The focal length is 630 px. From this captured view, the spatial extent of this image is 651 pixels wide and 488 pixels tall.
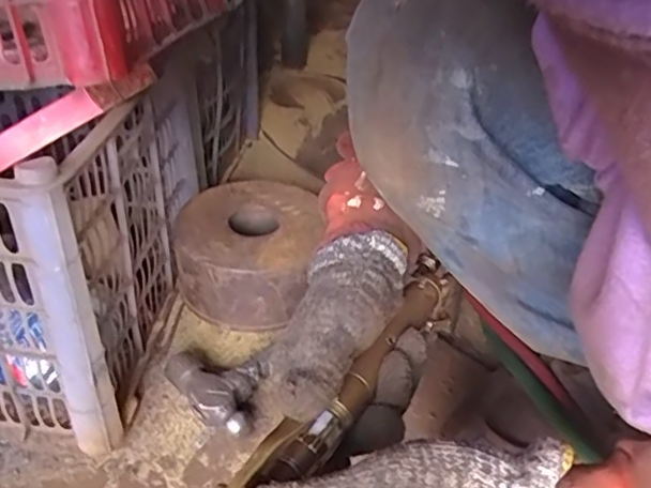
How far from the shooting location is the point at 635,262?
8.31 inches

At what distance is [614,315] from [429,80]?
111 millimetres

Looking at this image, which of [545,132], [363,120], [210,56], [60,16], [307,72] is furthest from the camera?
[307,72]

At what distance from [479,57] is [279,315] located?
0.415m

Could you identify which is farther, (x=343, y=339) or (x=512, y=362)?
(x=512, y=362)

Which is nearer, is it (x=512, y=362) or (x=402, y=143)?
(x=402, y=143)

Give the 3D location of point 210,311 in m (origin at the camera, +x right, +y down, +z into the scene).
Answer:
(-0.113, 0.067, 0.616)

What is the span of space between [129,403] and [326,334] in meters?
0.267

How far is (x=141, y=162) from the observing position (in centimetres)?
53.5

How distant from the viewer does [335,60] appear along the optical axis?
3.932ft

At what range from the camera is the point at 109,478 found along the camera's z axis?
0.491 meters

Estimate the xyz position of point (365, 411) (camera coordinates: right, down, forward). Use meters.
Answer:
(0.024, 0.098, 0.368)

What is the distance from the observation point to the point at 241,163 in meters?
0.894

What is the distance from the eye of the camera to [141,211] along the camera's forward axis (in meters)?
0.547

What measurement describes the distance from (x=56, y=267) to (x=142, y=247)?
160 mm

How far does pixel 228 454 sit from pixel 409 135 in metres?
0.352

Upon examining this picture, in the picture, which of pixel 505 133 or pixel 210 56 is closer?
pixel 505 133

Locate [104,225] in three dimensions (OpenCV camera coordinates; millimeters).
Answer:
(-164, -14, 465)

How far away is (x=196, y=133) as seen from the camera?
2.242 ft

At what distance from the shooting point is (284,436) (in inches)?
12.53

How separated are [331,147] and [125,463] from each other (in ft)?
1.847

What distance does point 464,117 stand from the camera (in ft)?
0.793

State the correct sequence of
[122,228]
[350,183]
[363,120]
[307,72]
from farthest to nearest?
[307,72] → [122,228] → [350,183] → [363,120]
